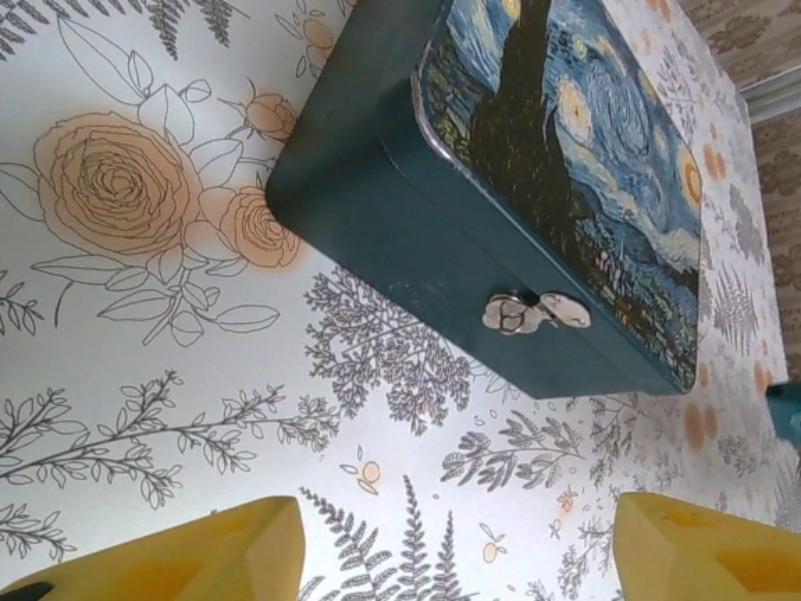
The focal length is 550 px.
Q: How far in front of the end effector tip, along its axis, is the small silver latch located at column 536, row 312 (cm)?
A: approx. 10.3 centimeters
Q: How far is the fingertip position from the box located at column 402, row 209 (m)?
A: approx. 0.092 meters
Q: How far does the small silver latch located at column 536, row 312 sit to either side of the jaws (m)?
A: right 0.029 meters
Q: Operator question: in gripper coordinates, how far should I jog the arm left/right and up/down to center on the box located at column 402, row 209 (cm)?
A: left 1.4 centimeters, up 3.2 centimeters
